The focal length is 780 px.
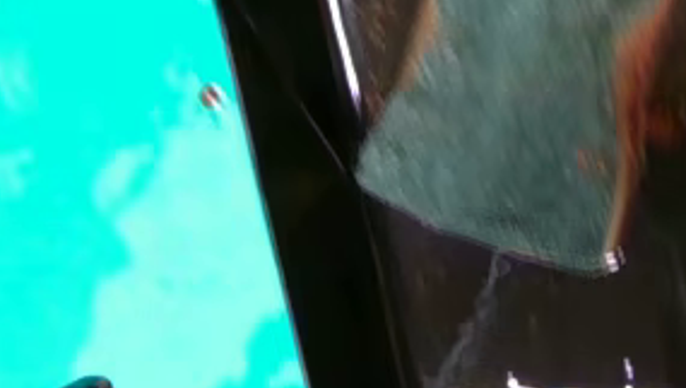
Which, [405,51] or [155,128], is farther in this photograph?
[155,128]

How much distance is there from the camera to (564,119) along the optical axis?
0.15 m

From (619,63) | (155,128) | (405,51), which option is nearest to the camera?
(619,63)

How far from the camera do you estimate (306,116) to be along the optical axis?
0.18m

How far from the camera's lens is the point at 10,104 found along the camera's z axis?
0.23m

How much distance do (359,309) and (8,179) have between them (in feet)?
0.36

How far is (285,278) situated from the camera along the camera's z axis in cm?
16.7

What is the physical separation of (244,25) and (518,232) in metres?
0.07

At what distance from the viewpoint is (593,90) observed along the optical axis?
0.15 meters

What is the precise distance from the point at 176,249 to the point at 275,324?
0.03 m

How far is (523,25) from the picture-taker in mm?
146

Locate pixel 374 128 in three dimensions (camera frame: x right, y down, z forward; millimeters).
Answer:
(7, -14, 166)

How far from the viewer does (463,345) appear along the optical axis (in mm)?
199

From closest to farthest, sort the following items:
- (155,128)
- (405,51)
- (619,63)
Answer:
(619,63) → (405,51) → (155,128)

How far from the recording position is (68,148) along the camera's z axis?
225 mm

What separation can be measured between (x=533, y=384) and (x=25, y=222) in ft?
0.48

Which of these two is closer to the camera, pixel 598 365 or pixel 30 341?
pixel 598 365

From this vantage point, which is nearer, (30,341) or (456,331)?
(456,331)

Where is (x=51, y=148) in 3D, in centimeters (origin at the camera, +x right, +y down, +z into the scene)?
(-7.6, -1.3, 22.7)

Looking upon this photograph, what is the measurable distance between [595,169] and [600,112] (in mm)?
12

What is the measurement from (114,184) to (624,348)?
14.0 cm

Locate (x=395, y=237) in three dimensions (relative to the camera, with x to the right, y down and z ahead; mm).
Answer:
(14, 11, 196)

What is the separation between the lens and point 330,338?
180 millimetres
